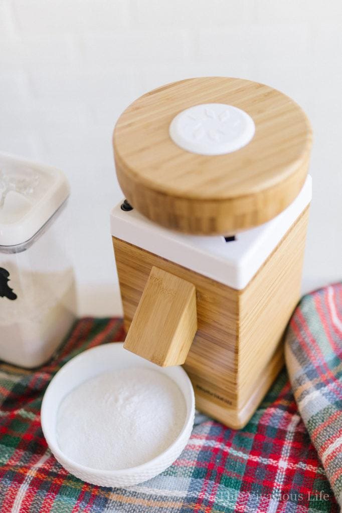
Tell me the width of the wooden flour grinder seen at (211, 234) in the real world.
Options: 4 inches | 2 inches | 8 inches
8 inches
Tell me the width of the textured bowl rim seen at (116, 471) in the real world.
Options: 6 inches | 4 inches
6 inches
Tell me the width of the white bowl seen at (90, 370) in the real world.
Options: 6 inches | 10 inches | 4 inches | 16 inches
6 inches
